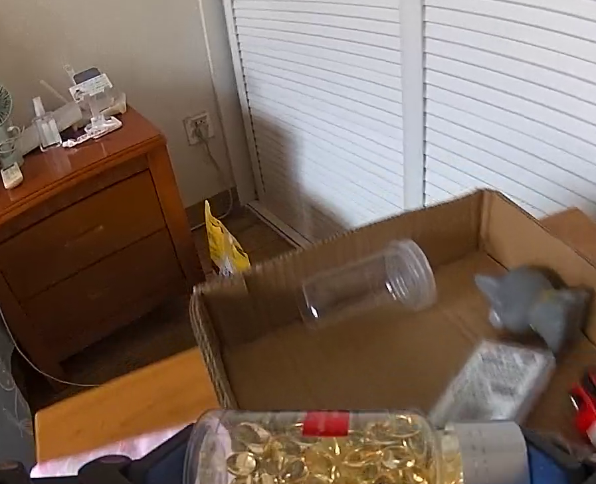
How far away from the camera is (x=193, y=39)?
1287mm

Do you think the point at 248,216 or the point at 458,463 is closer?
the point at 458,463

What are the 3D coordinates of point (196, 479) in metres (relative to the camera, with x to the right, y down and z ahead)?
(-0.026, 0.056, 0.108)

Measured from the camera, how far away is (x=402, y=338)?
0.342 m

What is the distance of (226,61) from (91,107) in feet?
1.440

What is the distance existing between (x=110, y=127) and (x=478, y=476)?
3.562 feet

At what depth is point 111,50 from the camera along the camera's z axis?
1178 mm

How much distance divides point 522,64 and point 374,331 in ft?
1.349

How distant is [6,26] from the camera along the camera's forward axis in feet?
3.238

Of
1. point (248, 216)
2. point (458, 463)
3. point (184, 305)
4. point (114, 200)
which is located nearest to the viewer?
point (458, 463)

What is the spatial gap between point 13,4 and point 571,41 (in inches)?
46.55

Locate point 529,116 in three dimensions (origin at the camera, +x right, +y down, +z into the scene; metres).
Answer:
(0.287, -0.169, 0.570)

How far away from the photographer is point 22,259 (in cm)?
89.2

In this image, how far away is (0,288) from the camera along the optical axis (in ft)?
2.881

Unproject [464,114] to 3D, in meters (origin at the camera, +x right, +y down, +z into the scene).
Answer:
(0.232, -0.189, 0.670)

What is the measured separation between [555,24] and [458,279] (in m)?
0.341

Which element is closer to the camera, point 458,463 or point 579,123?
point 458,463

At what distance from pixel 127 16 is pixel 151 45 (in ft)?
0.362

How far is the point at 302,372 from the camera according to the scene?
33.1 cm

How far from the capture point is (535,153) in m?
0.584

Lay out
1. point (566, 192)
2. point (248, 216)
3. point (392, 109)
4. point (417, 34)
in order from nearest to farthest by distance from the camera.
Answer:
point (566, 192) < point (417, 34) < point (392, 109) < point (248, 216)

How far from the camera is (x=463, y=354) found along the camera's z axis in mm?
321

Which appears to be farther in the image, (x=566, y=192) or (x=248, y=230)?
(x=248, y=230)
